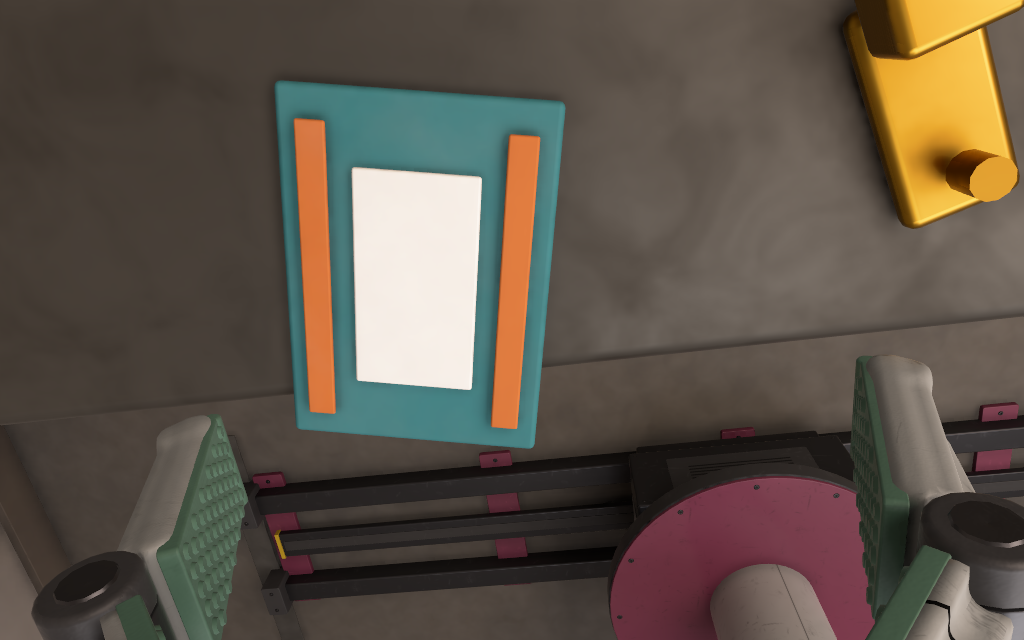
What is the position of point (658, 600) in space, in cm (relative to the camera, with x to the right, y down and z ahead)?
(23.0, 44.0, 108.2)

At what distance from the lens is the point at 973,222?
1.043ft

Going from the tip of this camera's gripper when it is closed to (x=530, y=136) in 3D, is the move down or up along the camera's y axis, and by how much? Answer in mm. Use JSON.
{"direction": "up", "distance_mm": 106}

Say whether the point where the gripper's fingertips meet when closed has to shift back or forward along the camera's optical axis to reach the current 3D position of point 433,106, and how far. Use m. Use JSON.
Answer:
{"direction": "forward", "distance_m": 0.148}

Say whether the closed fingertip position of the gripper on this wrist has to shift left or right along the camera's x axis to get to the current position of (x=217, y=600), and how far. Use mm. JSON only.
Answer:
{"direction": "left", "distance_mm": 58}

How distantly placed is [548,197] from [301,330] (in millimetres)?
142

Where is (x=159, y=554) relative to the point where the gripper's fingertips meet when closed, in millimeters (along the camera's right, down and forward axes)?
(-62, 13, -43)

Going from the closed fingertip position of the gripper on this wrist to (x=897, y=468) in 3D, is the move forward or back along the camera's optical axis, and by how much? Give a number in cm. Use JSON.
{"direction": "back", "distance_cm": 4.8}

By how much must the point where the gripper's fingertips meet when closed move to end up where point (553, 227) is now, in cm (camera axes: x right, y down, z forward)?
(1.5, -6.9, 16.8)

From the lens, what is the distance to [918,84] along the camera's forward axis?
28.4 centimetres

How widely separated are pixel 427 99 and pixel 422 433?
0.172 metres

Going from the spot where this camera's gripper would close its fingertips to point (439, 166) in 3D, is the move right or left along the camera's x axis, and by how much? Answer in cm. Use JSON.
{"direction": "left", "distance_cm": 3.7}

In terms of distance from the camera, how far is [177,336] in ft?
1.186

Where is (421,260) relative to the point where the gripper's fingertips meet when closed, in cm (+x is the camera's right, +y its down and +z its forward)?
(-4.7, -5.4, 17.3)

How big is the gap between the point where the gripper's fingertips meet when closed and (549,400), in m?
1.103

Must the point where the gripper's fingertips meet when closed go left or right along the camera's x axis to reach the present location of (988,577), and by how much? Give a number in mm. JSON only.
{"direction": "right", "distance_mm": 57}

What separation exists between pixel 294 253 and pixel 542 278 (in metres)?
0.121

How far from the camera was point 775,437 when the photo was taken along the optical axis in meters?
1.208

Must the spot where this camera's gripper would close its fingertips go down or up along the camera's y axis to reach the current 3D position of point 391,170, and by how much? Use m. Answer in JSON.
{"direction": "up", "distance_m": 0.093}

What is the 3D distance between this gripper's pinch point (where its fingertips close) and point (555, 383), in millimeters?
1087
